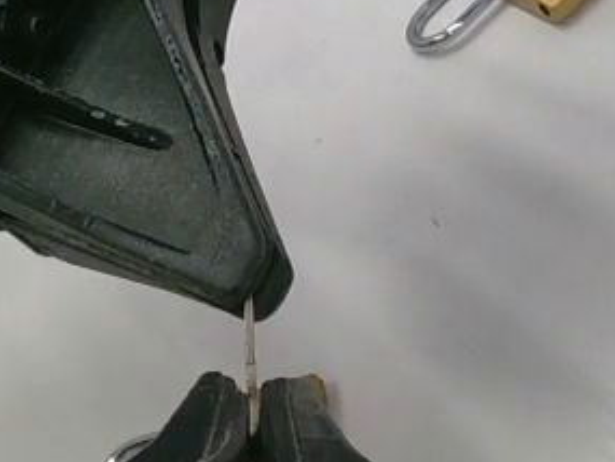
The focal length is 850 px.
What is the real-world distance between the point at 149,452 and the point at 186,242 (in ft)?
0.216

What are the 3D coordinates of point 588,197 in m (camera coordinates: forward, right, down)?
(0.321, 0.104, -0.012)

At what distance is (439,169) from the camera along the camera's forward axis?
367mm

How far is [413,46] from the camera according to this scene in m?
0.418

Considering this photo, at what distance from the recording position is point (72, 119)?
0.589ft

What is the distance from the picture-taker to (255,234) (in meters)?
0.160

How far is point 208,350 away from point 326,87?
0.148 metres

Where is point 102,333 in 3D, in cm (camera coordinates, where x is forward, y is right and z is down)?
(42.8, -10.5, 5.3)

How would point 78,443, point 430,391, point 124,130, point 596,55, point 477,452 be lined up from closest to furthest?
point 124,130 < point 477,452 < point 430,391 < point 596,55 < point 78,443

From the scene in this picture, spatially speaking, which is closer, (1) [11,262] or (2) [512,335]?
(2) [512,335]

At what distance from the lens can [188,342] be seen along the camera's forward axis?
0.391m

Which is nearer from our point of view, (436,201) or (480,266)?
(480,266)

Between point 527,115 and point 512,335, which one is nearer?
point 512,335

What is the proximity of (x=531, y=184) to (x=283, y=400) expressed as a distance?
0.237m

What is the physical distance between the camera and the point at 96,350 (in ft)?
1.388

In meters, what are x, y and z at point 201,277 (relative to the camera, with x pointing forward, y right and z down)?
(0.159, -0.020, 0.009)

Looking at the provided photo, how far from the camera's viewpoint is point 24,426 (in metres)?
0.422

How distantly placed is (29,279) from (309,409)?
0.406 meters

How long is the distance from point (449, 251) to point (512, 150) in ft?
0.164

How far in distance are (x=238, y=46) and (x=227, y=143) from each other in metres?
0.345

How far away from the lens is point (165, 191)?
0.551ft

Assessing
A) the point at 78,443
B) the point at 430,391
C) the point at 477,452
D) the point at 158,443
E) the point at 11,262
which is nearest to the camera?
the point at 158,443

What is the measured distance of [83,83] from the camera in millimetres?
184
